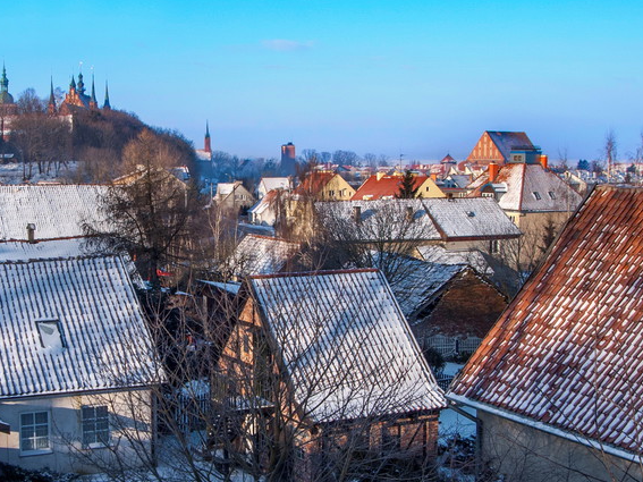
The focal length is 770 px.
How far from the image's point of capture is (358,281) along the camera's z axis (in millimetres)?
16930

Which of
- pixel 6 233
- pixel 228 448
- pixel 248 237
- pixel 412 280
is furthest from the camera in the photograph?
pixel 6 233

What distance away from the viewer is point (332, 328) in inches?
622

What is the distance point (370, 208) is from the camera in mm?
40826

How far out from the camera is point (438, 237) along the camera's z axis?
40.6m

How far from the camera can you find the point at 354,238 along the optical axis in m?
27.9

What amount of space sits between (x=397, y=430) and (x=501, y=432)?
3135mm

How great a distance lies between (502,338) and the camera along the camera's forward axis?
12.0 m

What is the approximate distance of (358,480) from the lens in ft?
29.8

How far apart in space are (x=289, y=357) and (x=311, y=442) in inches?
108

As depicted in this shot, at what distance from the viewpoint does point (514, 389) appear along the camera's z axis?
36.3 feet

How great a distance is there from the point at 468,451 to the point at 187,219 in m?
19.2

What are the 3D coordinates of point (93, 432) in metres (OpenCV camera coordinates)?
(-4.70, 3.95, 15.80)

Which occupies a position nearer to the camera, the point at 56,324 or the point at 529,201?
the point at 56,324

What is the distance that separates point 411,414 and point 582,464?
445cm

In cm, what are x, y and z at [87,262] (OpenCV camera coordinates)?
(-561, 52, 1845)

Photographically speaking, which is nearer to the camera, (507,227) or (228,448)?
(228,448)

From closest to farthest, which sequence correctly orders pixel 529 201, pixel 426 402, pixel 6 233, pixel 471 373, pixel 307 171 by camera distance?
pixel 471 373, pixel 426 402, pixel 6 233, pixel 529 201, pixel 307 171

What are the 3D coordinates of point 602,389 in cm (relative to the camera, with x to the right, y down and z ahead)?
(367, 194, 1001)

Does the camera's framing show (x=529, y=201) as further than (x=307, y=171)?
No

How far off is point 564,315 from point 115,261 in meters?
11.3

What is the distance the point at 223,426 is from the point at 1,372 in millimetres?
9133

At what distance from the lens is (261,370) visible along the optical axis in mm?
9035
